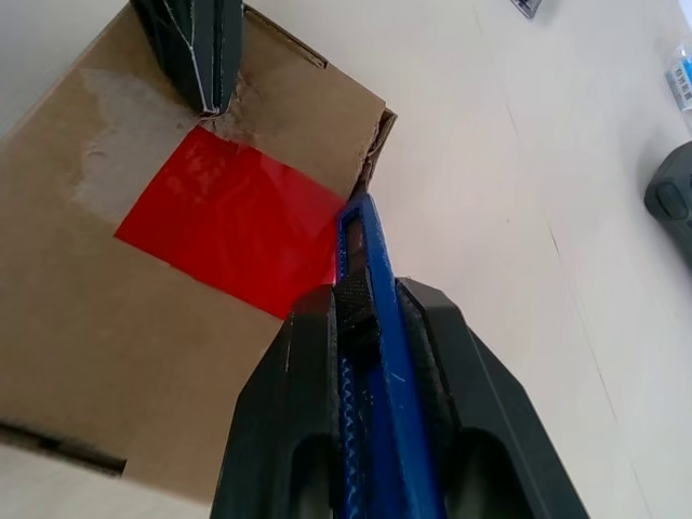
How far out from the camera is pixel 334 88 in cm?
14.9

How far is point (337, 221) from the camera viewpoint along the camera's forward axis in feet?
0.41

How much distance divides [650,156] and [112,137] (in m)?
0.44

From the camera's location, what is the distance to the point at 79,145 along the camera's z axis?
0.11 meters

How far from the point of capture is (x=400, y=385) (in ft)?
0.21

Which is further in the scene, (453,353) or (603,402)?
(603,402)

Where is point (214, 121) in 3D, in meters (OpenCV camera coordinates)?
(-0.038, -0.041, 0.127)

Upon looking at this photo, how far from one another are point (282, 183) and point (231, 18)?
48 millimetres

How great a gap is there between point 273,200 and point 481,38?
26.5 cm

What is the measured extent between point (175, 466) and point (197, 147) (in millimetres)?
84

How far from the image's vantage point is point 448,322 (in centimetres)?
7.2

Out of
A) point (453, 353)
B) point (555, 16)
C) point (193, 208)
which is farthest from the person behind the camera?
point (555, 16)

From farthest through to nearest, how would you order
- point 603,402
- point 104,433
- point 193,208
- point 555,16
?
1. point 555,16
2. point 603,402
3. point 193,208
4. point 104,433

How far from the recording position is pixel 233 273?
116mm

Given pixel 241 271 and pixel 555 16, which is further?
pixel 555 16

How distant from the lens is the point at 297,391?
62 millimetres

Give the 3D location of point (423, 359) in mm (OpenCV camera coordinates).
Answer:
(13, 16, 67)

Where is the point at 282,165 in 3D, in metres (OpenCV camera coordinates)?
(-0.018, -0.029, 0.133)

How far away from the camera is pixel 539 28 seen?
13.90 inches

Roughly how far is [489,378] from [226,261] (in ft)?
0.25

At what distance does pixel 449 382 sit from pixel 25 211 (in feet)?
0.32

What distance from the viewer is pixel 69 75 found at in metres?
0.11

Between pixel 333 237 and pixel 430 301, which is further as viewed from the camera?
pixel 333 237
